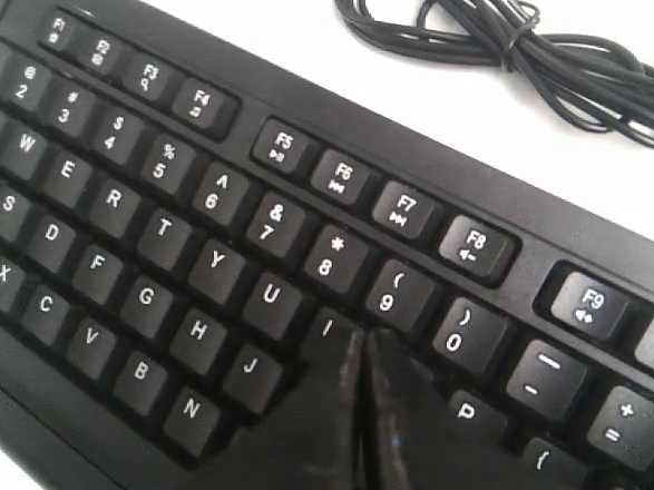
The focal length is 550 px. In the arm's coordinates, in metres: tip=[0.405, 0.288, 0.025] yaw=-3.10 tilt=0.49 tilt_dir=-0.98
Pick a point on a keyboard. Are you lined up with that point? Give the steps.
Keyboard: at (208, 212)
Where the gripper would land: (378, 384)
Error right in the image ≈ -0.049 m
Error up in the image ≈ 0.043 m
Image right, in the arm's axes = (cos(yaw), sin(yaw)) = (cos(-3.10), sin(-3.10)) = (-0.999, -0.042)
Image up, in the arm's axes = (-sin(yaw), cos(yaw)) = (0.042, -0.999)
Move = error right * image right + error up * image up = -0.049 * (-0.999, -0.042) + 0.043 * (0.042, -0.999) = (0.051, -0.041) m
New position = tip + move = (0.405, 0.288) + (0.051, -0.041) = (0.456, 0.247) m
Distance to move = sqrt(0.051^2 + (-0.041)^2) = 0.065 m
Lined up (within 0.02 m)? 0.065 >= 0.02, so no
